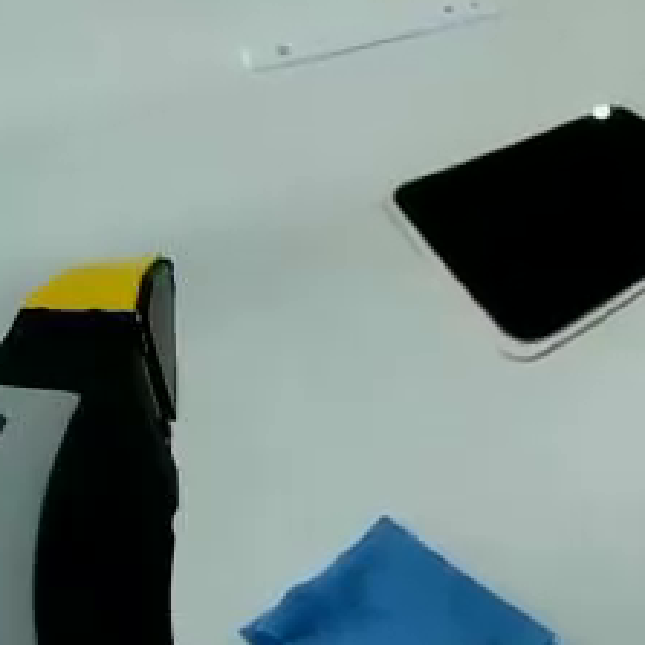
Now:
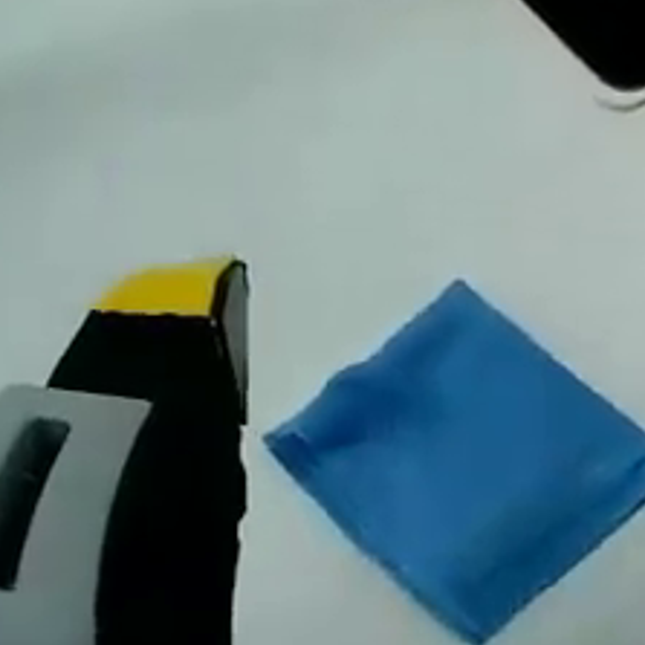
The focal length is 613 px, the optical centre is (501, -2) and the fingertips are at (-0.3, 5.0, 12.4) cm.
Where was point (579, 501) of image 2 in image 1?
out of view
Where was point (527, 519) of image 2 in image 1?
out of view
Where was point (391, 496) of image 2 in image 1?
out of view
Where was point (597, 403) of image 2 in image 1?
[502, 607]
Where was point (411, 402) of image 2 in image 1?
[351, 610]
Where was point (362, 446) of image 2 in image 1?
[316, 639]
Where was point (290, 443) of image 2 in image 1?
[262, 637]
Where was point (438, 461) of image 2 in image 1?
out of view
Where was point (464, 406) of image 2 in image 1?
[394, 613]
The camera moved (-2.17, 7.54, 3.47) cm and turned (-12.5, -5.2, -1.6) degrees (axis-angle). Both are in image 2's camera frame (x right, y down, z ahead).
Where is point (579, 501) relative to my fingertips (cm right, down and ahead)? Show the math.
In image 1: out of view, so can't triangulate
Estimated depth ≈ 14.1 cm
Right of the camera ≈ 2.4 cm
Down from the camera ≈ 15.6 cm
Offset = (right, down, depth) - fingertips = (2.4, 15.6, 14.1) - (-0.3, 5.0, 12.4) = (2.7, 10.6, 1.7) cm
Is that point where the fingertips would close? no
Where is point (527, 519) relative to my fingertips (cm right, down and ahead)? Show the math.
In image 1: out of view, so can't triangulate
Estimated depth ≈ 13.4 cm
Right of the camera ≈ 0.8 cm
Down from the camera ≈ 15.6 cm
Offset = (right, down, depth) - fingertips = (0.8, 15.6, 13.4) - (-0.3, 5.0, 12.4) = (1.1, 10.6, 1.0) cm
Is that point where the fingertips would close? no
